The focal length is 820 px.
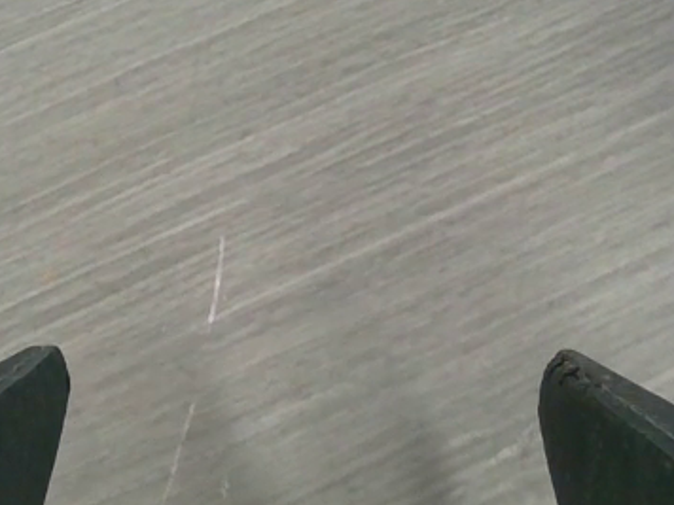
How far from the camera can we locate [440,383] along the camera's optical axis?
23.0 centimetres

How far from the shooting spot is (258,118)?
0.269 metres

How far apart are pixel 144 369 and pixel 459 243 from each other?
100 millimetres

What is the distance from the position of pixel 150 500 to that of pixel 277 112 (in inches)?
5.03

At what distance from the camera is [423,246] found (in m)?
0.247

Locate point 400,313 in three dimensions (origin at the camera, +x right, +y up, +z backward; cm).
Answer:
(1.8, -1.8, -23.9)

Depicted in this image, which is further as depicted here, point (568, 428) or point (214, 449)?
point (214, 449)

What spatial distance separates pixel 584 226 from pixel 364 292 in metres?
0.069

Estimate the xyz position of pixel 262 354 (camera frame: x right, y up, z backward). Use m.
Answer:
(-0.022, -0.030, -0.236)

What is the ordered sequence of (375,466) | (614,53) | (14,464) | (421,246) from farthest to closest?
(614,53), (421,246), (375,466), (14,464)

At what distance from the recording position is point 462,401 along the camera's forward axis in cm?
22.7

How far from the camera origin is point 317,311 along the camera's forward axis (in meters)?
0.241

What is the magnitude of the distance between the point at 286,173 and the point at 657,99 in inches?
4.72

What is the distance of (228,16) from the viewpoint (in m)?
0.287

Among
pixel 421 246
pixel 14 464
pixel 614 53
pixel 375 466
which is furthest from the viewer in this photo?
pixel 614 53

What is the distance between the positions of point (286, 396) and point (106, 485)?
55 mm

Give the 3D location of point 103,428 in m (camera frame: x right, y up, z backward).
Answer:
(-0.067, -0.050, -0.230)

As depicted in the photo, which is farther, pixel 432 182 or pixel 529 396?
pixel 432 182

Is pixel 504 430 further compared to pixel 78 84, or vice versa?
pixel 78 84

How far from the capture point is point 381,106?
268mm

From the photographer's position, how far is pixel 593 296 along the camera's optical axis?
0.237 m

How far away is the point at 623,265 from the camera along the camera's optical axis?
0.241 metres
